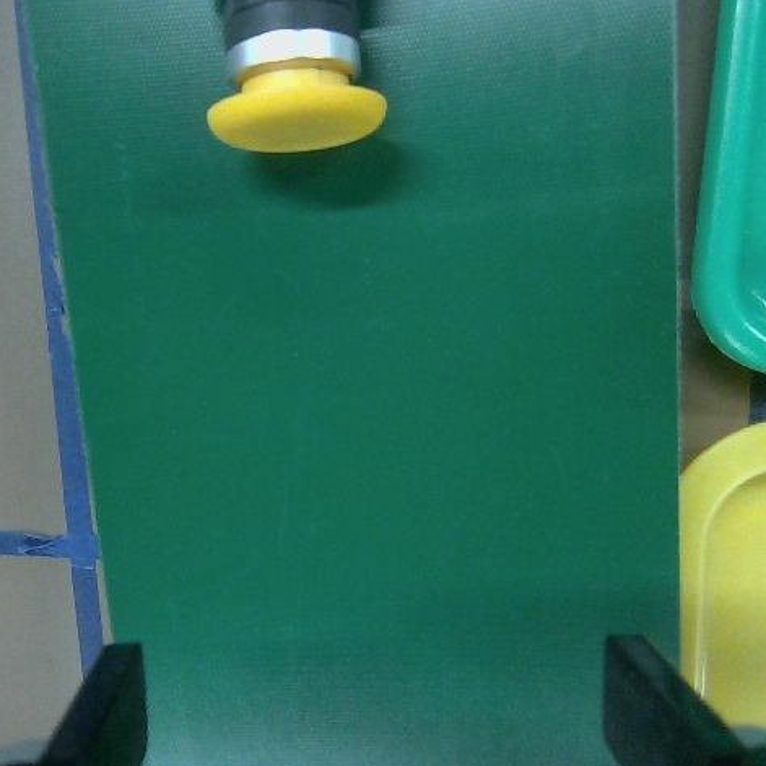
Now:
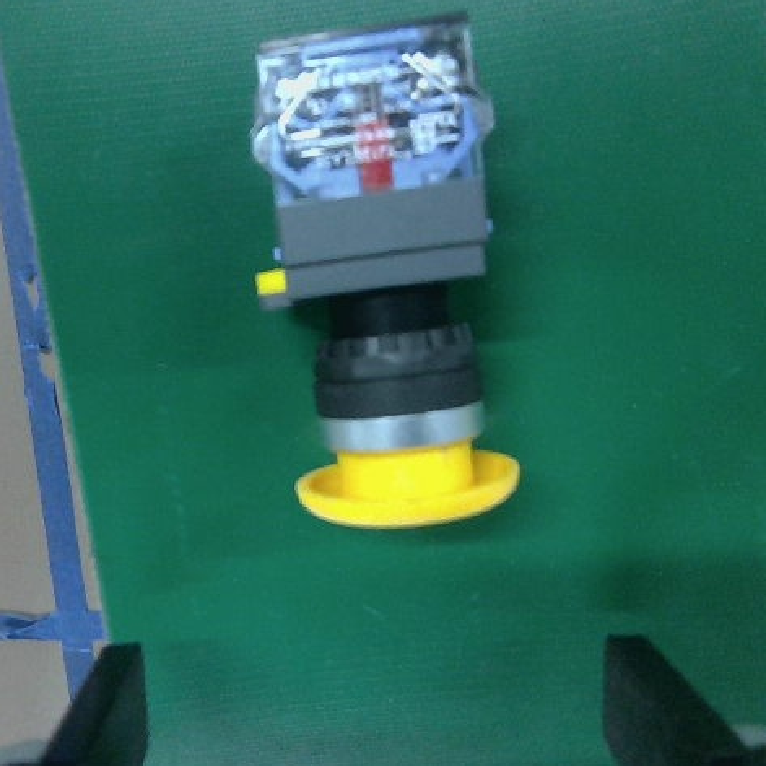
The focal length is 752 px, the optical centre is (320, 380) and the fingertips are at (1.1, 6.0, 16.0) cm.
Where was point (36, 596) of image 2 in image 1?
[51, 518]
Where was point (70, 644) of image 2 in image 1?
[77, 562]
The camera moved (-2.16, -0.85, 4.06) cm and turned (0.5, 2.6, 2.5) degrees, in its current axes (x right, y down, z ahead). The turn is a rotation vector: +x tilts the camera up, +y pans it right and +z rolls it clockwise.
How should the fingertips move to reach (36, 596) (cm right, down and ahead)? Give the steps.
In image 1: (51, 518)
Lens distortion: small
With the camera's turn undone = (51, 518) rotated by (-0.5, -2.6, -2.5) degrees = (18, 540)
Shift in y = 540 − 596 = -56 px
Pixels from centre = 540 − 380 = 160 px
Depth = (focal length × move down − pixels from centre × move ahead) / shift = (752 × (-0.85) − 160 × 4.06) / (-56) = (-639.2 − 649.6) / (-56) = -1288.8 / (-56) = 23.0 cm
Right of the camera = (x − centre x) × depth / focal length = (36 − 320) × 23.0 / 752 = -8.7 cm
Down from the camera = (y − centre y) × depth / focal length = (596 − 380) × 23.0 / 752 = 6.6 cm
From the fingertips = (right, down, depth) − fingertips = (-8.7, 6.6, 23.0) − (1.1, 6.0, 16.0) = (-9.8, 0.6, 7.0) cm
Between the fingers? no
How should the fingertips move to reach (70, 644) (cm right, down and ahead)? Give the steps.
In image 1: (77, 562)
Lens distortion: small
With the camera's turn undone = (77, 562) rotated by (-0.5, -2.6, -2.5) degrees = (47, 583)
Shift in y = 583 − 644 = -61 px
Pixels from centre = 583 − 380 = 203 px
Depth = (focal length × move down − pixels from centre × move ahead) / shift = (752 × (-0.85) − 203 × 4.06) / (-61) = (-639.2 − 824.18) / (-61) = -1463.38 / (-61) = 24.0 cm
Right of the camera = (x − centre x) × depth / focal length = (70 − 320) × 24.0 / 752 = -8.0 cm
Down from the camera = (y − centre y) × depth / focal length = (644 − 380) × 24.0 / 752 = 8.4 cm
From the fingertips = (right, down, depth) − fingertips = (-8.0, 8.4, 24.0) − (1.1, 6.0, 16.0) = (-9.1, 2.4, 8.0) cm
Between the fingers? no
